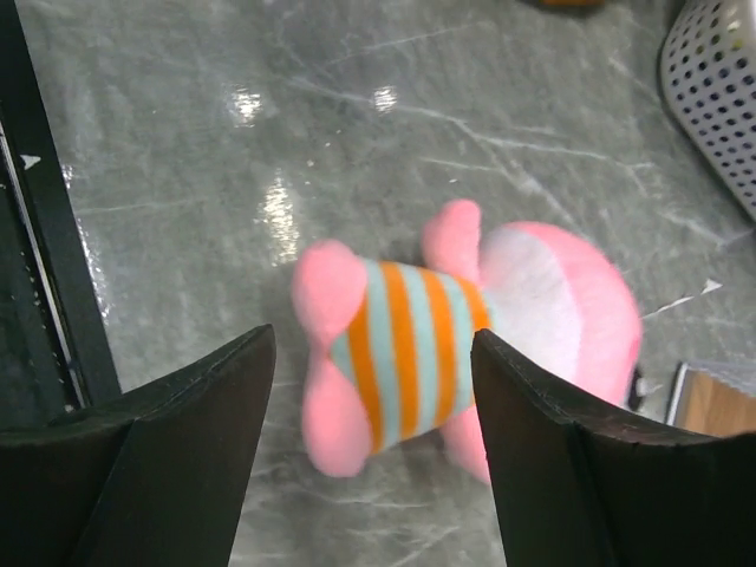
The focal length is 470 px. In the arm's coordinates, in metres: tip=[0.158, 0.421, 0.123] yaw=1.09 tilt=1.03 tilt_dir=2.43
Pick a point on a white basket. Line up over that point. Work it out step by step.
White basket: at (710, 46)
Going straight down, the gripper lands at: (338, 337)
Gap right in the image ~ 0.261 m
Gap up in the image ~ 0.195 m
Image right, in the arm's axes = (cos(yaw), sin(yaw)) = (cos(1.09), sin(1.09)) = (0.462, 0.887)
Image up, in the arm's axes = (-sin(yaw), cos(yaw)) = (-0.887, 0.462)
Move = gap right * image right + gap up * image up = 0.261 * (0.462, 0.887) + 0.195 * (-0.887, 0.462) = (-0.052, 0.322) m
Target = tip + move = (0.158, 0.421) + (-0.052, 0.322) = (0.106, 0.743) m
Distance to move = sqrt((-0.052)**2 + 0.322**2) = 0.326 m
Lined up already (within 0.02 m)? 0.326 >= 0.02, so no
